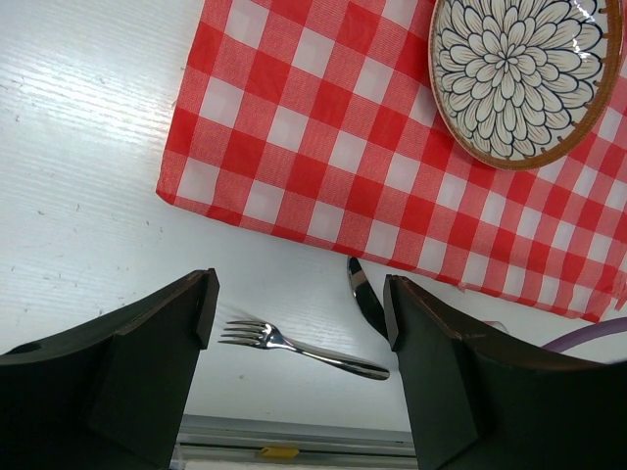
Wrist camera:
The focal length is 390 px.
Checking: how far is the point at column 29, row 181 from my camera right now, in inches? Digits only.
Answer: 11.1
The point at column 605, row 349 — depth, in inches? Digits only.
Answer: 19.8
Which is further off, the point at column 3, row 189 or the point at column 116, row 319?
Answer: point at column 3, row 189
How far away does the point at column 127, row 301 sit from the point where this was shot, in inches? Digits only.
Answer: 12.7
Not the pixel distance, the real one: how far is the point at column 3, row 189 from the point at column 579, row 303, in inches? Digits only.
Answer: 23.0
